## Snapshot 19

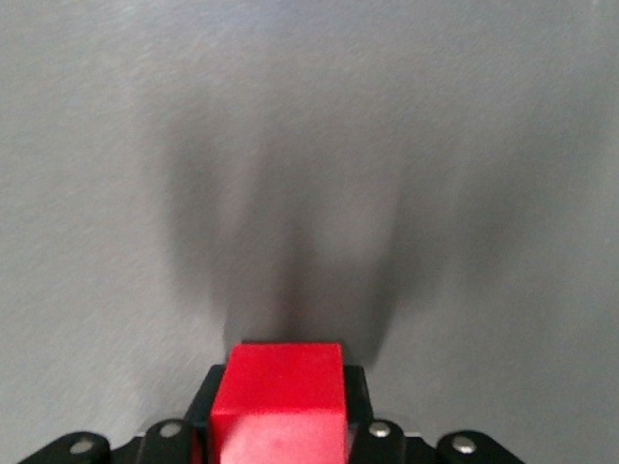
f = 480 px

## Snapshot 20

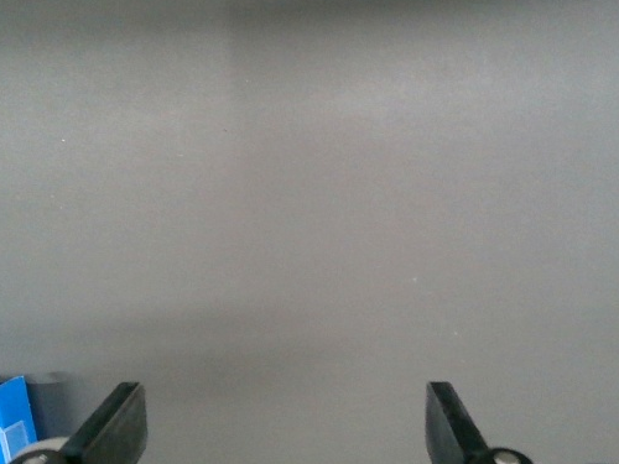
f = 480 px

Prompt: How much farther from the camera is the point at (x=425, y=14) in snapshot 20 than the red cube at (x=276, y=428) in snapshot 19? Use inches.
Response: 16.6

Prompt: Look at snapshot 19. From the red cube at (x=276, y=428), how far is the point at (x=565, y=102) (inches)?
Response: 4.7

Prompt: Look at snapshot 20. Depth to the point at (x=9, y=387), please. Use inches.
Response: 21.6

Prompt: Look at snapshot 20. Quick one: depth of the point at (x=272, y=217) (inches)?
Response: 22.5

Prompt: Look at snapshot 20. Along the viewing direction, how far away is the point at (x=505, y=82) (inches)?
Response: 21.4

